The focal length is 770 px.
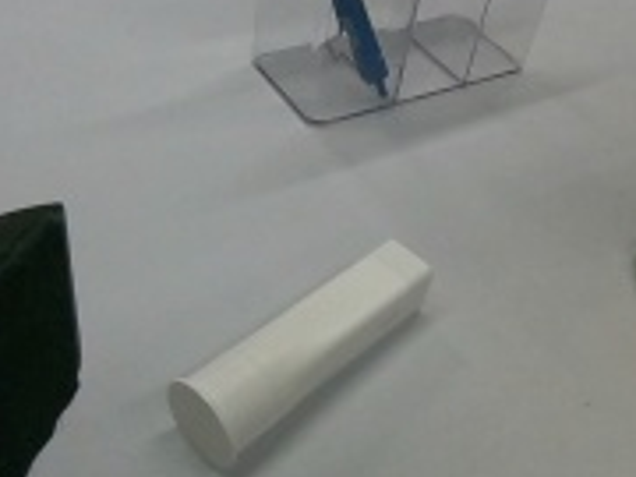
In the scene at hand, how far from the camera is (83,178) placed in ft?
0.943

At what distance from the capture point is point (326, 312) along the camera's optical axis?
0.752 ft

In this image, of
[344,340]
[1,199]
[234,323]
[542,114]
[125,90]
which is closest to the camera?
[344,340]

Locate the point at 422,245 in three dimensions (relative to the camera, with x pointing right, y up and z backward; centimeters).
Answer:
(3.9, -0.2, -28.4)

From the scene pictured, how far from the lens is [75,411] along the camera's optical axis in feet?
0.726

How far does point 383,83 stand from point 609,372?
15.1 cm

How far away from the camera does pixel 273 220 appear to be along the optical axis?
28.4cm

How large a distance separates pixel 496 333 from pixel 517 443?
4.0 centimetres

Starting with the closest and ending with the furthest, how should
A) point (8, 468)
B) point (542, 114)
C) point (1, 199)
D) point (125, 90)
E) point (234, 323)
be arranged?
point (8, 468), point (234, 323), point (1, 199), point (125, 90), point (542, 114)

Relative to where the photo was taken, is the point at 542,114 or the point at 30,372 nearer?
the point at 30,372

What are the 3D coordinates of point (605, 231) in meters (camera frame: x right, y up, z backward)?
(0.115, 0.003, -0.301)

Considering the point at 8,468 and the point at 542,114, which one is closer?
the point at 8,468

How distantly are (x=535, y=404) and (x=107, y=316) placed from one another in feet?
0.446

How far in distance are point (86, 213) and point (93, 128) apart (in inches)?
1.94

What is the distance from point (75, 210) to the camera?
0.908ft

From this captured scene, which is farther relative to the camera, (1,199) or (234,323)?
(1,199)

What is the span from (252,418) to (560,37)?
0.298m

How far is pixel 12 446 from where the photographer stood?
0.079 metres

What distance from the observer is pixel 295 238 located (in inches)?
10.96

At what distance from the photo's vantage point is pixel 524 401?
241 millimetres

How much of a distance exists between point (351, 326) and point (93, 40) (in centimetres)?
20.6

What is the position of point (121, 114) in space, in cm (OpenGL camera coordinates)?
(-8.1, 5.1, -31.7)

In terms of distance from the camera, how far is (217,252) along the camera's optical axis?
270 millimetres
